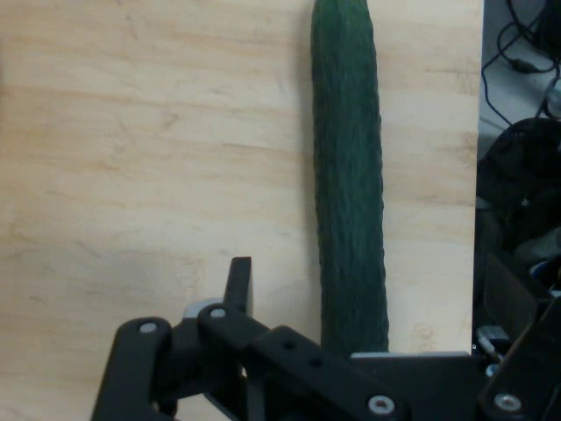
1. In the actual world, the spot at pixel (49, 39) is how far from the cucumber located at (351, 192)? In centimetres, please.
21.8 cm
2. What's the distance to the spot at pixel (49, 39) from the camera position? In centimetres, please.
34.2 cm
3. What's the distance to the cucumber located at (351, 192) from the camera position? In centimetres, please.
28.9 cm
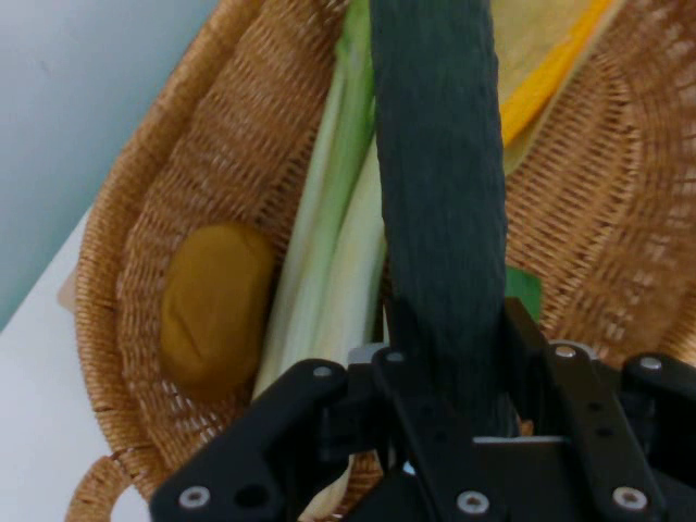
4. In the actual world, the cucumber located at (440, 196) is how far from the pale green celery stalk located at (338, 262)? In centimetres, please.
15.9 cm
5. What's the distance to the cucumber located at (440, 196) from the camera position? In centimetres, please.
17.1 cm
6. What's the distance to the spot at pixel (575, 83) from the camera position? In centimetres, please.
36.6 cm
